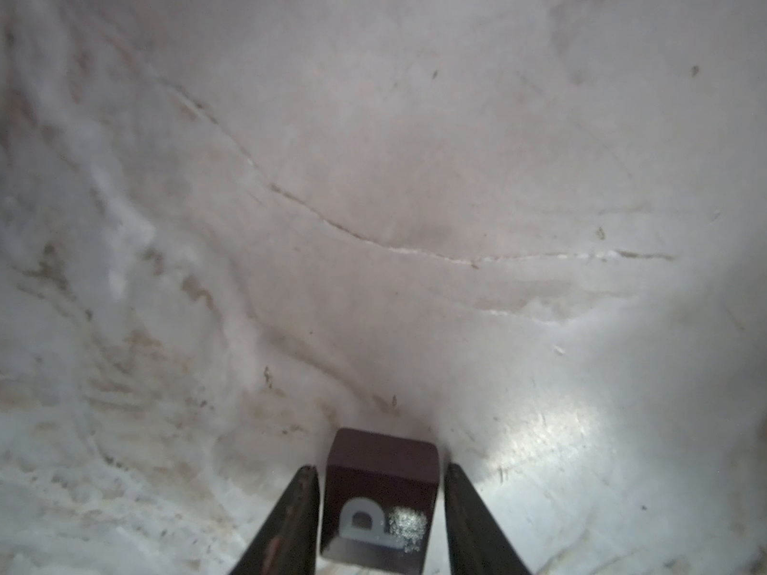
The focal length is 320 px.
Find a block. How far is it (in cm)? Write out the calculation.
Position in the image: (384, 470)
Endpoints: (324, 491), (433, 511)
Span in the image = sqrt((433 - 324)^2 + (511 - 491)^2) = 111 px
True span: about 2.9 cm
Depth = focal length * true span / span in the image = 320 * 2.9 / 111 = 8.4 cm
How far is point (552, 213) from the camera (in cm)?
7.8
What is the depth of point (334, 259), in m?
0.085
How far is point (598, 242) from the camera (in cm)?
7.8
